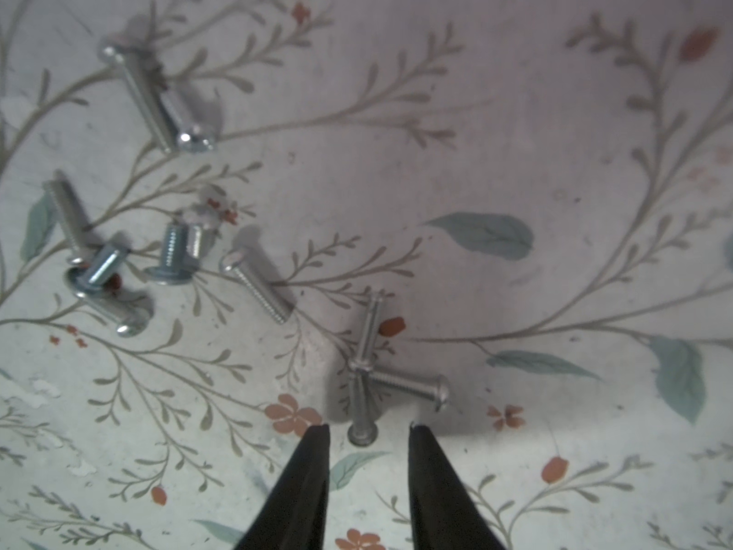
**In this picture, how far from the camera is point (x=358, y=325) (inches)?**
4 inches

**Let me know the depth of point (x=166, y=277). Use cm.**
8 centimetres

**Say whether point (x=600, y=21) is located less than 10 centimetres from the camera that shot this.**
Yes

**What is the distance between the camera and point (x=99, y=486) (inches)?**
5 inches

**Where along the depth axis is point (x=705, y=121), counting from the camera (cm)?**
6 centimetres

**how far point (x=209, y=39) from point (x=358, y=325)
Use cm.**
8 centimetres

